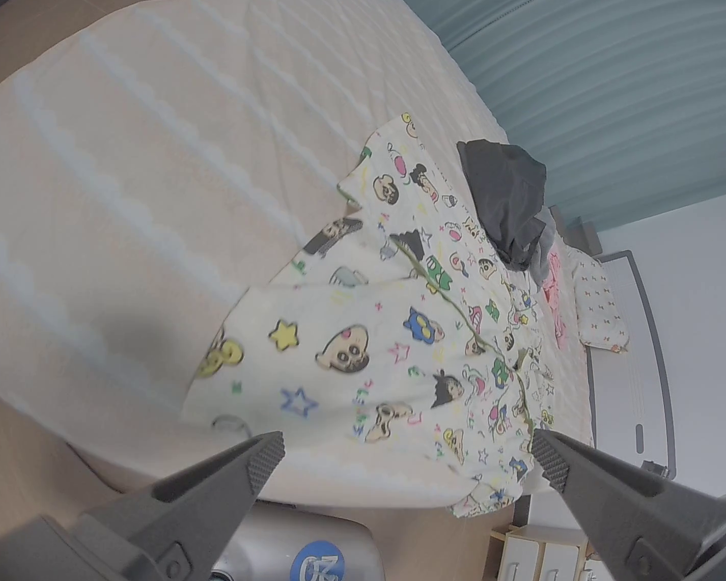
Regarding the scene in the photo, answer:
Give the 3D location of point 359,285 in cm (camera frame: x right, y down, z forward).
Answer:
(-0.3, -0.4, 23.8)

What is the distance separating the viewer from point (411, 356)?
0.254 m

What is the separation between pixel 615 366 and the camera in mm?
1036

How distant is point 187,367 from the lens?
0.470 ft

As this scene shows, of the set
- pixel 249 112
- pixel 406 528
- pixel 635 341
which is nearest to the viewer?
pixel 249 112

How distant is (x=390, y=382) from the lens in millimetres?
229

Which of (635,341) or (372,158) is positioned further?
(635,341)

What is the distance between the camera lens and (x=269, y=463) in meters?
0.086

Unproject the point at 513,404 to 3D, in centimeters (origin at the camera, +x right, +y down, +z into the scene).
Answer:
(24.9, 19.2, 37.3)

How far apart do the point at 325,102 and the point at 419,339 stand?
0.997ft

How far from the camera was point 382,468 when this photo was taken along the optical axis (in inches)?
8.11

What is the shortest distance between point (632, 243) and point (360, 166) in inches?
86.60

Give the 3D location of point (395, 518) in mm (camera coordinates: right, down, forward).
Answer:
(76, 715, 655)

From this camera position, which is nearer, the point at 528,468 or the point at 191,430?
the point at 191,430

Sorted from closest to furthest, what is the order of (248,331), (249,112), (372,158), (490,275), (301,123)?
(248,331), (249,112), (301,123), (372,158), (490,275)

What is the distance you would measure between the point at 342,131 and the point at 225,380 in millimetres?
289

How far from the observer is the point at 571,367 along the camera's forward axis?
81.2 cm

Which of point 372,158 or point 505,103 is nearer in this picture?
point 372,158

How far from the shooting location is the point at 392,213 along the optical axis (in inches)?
11.79

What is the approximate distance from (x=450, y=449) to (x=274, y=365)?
227 mm

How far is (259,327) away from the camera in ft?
0.585

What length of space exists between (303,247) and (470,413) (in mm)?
279

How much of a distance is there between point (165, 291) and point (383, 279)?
0.597ft
